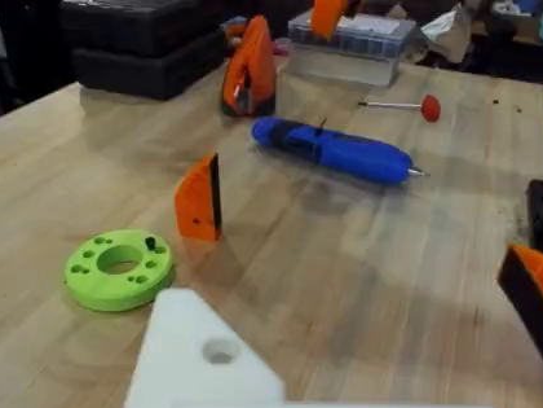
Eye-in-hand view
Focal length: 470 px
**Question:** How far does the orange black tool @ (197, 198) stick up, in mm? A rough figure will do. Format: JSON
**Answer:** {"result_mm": 80}

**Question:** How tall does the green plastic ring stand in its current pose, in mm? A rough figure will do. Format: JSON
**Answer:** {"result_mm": 25}

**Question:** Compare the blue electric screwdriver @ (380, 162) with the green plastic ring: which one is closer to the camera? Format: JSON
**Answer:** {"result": "green plastic ring"}

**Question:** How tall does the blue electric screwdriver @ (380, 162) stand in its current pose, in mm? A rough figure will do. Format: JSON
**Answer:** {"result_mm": 42}

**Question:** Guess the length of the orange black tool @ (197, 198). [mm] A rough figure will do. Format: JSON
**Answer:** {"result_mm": 74}

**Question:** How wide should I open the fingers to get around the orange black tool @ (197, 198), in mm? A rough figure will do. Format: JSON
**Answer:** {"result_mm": 41}

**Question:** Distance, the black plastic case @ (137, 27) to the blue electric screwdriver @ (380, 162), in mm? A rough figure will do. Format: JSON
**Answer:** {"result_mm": 407}

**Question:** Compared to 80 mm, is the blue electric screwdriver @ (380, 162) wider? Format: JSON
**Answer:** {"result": false}

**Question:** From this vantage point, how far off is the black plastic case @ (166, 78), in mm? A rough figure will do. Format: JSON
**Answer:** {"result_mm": 706}

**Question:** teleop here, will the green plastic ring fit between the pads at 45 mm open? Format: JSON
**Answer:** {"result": false}

